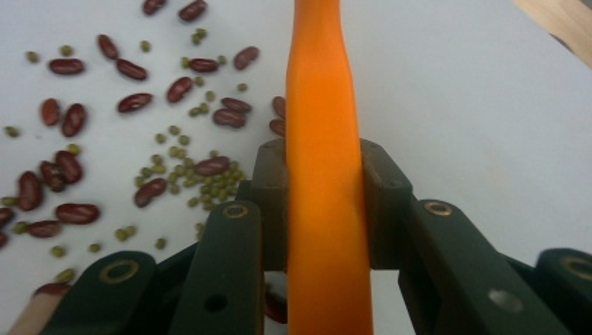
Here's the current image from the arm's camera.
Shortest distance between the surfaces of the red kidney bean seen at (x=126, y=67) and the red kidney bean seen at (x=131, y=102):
0.9 centimetres
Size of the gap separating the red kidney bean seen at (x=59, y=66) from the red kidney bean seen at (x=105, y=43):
1.1 centimetres
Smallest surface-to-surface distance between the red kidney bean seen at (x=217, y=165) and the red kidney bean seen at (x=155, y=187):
1.3 centimetres
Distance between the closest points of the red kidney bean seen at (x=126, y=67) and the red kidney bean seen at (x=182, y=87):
1.3 centimetres
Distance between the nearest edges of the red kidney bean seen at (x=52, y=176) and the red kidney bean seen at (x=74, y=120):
1.3 centimetres
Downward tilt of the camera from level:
69 degrees
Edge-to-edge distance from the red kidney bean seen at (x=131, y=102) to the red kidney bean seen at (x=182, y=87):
0.8 centimetres
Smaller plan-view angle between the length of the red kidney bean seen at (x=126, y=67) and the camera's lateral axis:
22 degrees
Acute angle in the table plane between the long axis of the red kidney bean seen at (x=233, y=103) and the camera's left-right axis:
16 degrees
